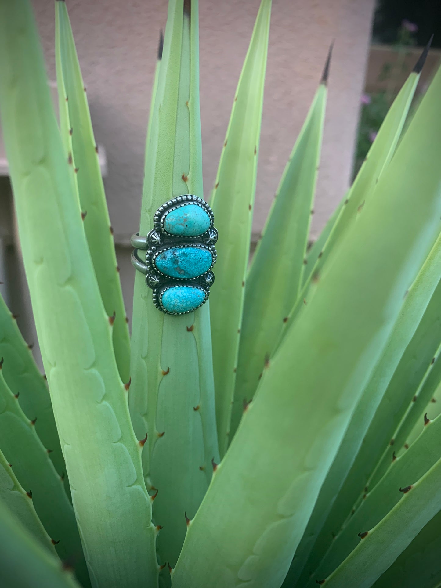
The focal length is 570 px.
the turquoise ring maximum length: 4 cm
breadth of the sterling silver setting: 3 cm
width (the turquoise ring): 3 cm
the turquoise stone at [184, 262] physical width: 1 cm
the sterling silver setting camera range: 18 cm
